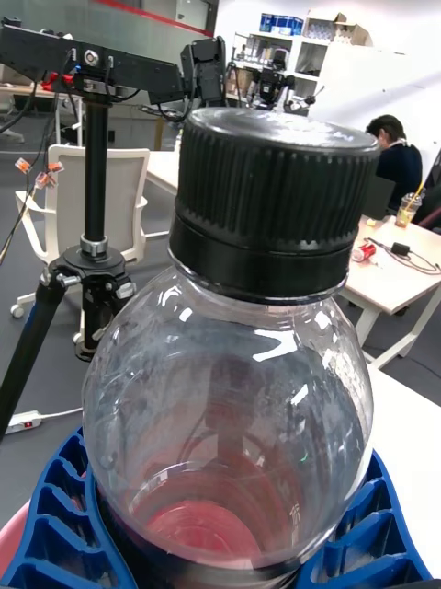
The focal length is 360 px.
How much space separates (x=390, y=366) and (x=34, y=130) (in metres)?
5.256

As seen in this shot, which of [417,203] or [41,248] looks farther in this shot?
[417,203]

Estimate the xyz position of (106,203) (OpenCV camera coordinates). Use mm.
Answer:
(-494, -405, 1578)

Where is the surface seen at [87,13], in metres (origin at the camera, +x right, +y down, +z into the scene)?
(-2.015, -4.351, 5.502)

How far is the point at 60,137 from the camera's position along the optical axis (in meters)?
4.797

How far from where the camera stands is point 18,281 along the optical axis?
7.088ft

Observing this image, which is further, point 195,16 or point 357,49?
point 195,16

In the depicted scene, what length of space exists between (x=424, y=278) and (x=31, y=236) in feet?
5.514

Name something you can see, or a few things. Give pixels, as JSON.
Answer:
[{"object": "cap", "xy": [271, 198]}]

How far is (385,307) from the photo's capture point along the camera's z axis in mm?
1145

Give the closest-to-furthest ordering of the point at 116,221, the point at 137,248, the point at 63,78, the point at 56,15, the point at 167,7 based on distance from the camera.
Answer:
the point at 63,78
the point at 116,221
the point at 137,248
the point at 56,15
the point at 167,7

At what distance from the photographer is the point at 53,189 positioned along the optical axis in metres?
1.455

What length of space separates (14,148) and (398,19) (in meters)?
5.541

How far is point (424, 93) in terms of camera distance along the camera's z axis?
15.505 feet

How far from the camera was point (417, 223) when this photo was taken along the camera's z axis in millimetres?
2301

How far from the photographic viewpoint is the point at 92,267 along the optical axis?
0.592 m

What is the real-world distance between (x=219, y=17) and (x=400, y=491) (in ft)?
27.272

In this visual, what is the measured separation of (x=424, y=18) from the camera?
4.950m
